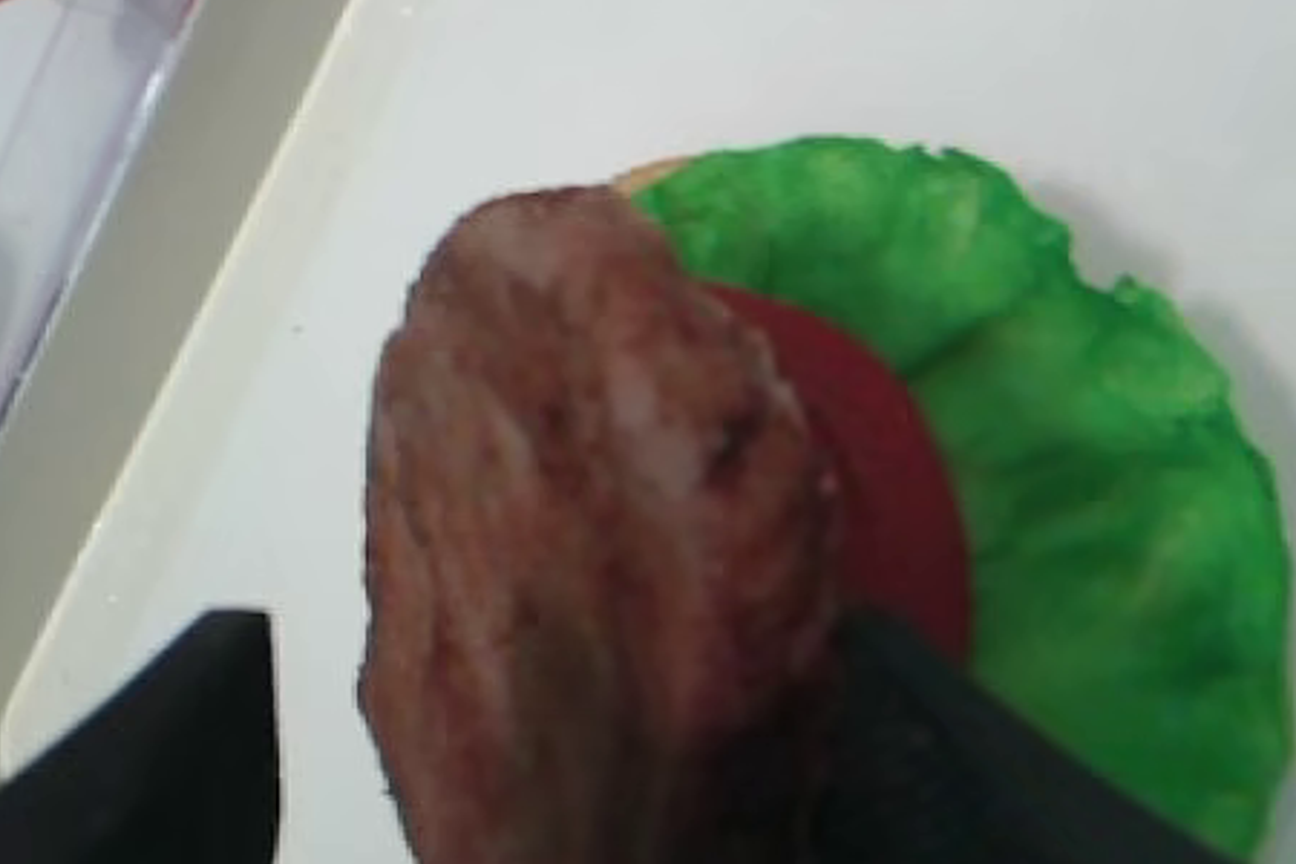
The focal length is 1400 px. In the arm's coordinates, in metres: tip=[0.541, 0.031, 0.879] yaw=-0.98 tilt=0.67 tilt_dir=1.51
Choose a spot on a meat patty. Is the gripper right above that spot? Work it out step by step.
Meat patty: pixel (597, 629)
Going straight down, the gripper lands at: (541, 699)
Offset right in the picture ≈ 0.010 m
Offset up in the picture ≈ 0.008 m
Picture right, in the arm's axes = (cos(yaw), sin(yaw)) = (cos(-0.98), sin(-0.98)) = (0.557, -0.830)
Picture up, in the arm's axes = (-sin(yaw), cos(yaw)) = (0.830, 0.557)
Move = offset right * picture right + offset up * picture up = 0.010 * (0.557, -0.830) + 0.008 * (0.830, 0.557) = (0.012, -0.004) m
New position = tip + move = (0.541, 0.031) + (0.012, -0.004) = (0.553, 0.027) m
Distance to move = sqrt(0.012^2 + (-0.004)^2) = 0.013 m
Lined up (within 0.02 m)? 0.013 < 0.02, so yes
